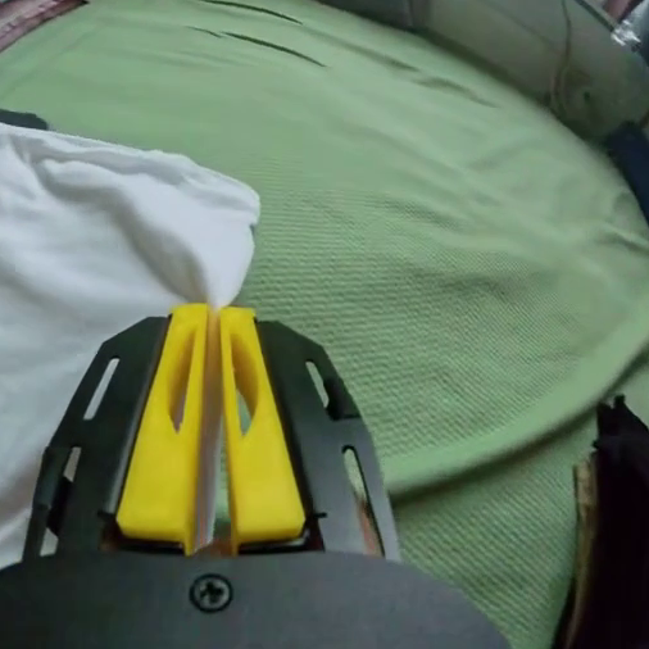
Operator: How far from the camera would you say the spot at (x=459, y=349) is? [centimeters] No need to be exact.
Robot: 37 centimeters.
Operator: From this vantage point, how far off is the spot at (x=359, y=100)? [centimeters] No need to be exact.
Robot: 53 centimeters.
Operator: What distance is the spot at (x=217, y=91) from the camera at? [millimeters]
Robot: 414 millimeters.
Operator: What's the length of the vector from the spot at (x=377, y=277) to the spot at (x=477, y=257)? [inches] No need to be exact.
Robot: 6 inches.
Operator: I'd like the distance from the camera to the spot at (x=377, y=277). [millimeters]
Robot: 358 millimeters.
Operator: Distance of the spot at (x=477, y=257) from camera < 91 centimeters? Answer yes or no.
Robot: Yes.
